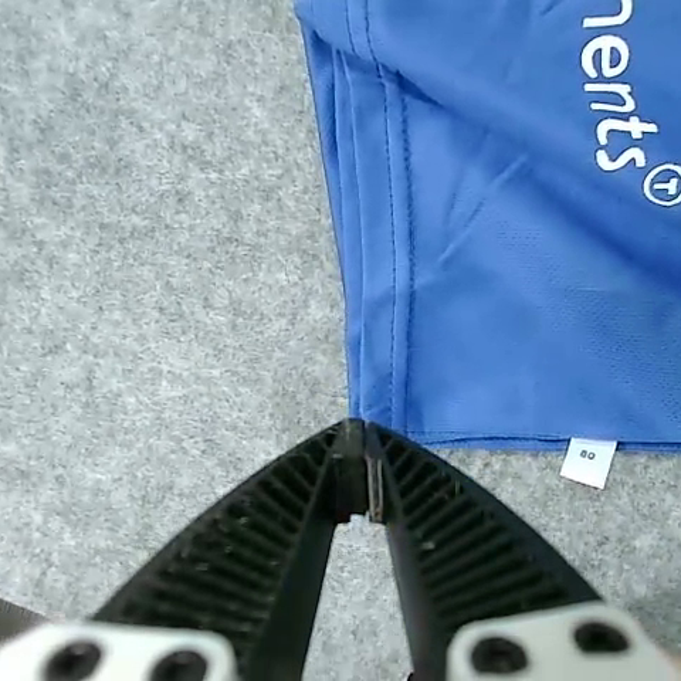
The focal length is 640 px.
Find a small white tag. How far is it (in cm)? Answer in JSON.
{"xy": [586, 461], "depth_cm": 21.5}
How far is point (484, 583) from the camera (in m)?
0.086
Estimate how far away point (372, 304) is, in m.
0.213
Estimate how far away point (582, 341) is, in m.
0.206
